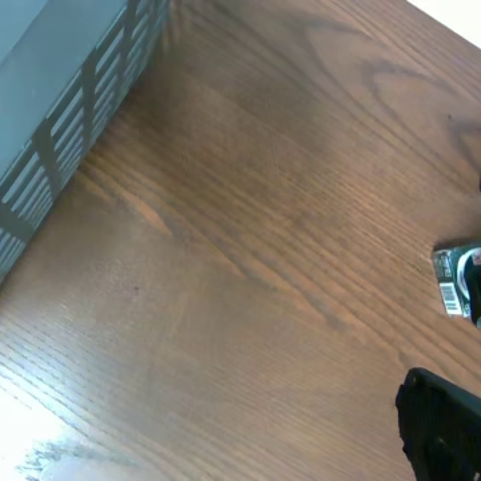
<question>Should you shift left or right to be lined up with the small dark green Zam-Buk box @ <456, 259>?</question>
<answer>Right</answer>
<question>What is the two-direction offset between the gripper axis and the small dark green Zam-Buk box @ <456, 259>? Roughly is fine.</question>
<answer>256 millimetres to the right, 123 millimetres down</answer>
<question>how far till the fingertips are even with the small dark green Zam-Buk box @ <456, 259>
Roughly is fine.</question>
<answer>288 millimetres</answer>
